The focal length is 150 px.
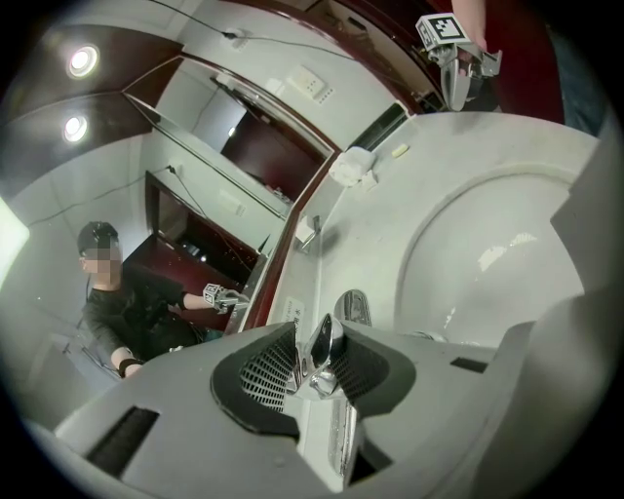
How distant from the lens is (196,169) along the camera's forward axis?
673mm

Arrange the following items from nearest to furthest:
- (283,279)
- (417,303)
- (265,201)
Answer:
1. (417,303)
2. (283,279)
3. (265,201)

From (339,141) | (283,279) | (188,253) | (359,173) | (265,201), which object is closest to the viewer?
(283,279)

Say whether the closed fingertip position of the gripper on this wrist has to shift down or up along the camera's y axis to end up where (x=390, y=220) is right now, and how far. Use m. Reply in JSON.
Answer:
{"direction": "up", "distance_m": 0.109}

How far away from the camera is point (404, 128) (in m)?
0.454

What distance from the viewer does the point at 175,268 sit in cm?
112.3

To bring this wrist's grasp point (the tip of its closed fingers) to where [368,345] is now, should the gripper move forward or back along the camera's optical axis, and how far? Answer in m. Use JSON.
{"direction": "back", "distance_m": 0.040}

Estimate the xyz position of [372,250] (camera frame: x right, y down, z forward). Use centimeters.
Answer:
(12.4, 0.7, 27.4)

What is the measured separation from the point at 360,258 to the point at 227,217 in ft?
2.944

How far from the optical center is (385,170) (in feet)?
1.330

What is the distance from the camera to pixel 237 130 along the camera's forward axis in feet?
4.259

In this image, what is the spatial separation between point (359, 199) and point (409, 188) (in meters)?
0.177

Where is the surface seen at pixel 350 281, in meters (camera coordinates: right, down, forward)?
(0.080, 0.065, 0.276)

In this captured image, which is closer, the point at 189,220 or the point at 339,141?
the point at 339,141

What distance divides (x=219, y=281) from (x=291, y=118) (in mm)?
1555

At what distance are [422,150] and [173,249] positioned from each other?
1.961 meters

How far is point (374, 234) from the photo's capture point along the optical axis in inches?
11.70

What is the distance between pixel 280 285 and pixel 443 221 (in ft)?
1.038

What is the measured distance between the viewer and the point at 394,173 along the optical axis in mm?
355

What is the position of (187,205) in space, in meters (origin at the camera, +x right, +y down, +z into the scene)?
(-0.854, -0.299, 0.839)

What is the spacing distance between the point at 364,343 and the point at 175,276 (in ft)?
5.361

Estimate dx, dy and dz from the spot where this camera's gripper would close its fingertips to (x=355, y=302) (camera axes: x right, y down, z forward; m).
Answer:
(0.069, 0.039, 0.122)

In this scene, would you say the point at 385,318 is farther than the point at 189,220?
No

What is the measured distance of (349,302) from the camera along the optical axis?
9.49 inches

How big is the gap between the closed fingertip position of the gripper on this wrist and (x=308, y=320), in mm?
185

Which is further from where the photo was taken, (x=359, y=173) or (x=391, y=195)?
(x=359, y=173)

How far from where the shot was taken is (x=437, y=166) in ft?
0.758
